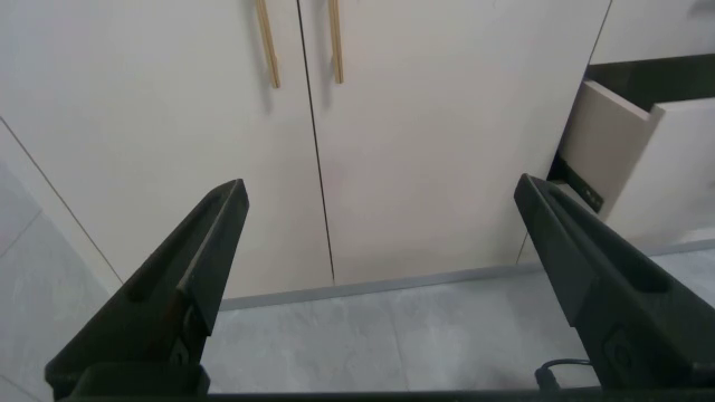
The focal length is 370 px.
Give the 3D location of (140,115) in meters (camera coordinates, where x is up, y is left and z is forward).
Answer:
(0.112, 0.272, 0.475)

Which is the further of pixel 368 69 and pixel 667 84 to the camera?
pixel 667 84

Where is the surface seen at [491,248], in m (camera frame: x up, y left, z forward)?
(-0.094, -0.285, 0.760)

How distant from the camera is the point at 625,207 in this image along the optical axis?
0.542 meters

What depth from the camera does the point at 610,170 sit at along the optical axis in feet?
1.737

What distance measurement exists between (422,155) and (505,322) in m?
0.469

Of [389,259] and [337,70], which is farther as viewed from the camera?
[389,259]

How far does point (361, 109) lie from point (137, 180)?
33.6cm

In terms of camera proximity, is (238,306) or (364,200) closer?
(364,200)

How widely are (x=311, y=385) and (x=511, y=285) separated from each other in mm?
514

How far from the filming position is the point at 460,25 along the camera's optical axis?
1.521 feet

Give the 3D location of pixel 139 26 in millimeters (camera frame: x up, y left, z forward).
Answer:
(196, 237, 411)

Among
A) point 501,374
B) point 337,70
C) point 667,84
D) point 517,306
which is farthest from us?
point 517,306

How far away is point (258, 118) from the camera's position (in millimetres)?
504

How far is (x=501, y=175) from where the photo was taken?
2.092 feet

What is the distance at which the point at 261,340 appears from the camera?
31.57 inches

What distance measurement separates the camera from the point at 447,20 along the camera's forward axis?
1.502ft

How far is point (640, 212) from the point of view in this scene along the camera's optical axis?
0.555 m

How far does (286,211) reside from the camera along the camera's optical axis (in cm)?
61.8

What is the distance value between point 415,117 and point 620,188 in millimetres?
306

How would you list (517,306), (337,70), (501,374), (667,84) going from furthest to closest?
(517,306)
(501,374)
(667,84)
(337,70)

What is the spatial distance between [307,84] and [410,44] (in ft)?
0.463

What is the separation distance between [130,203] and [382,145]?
39.0 centimetres
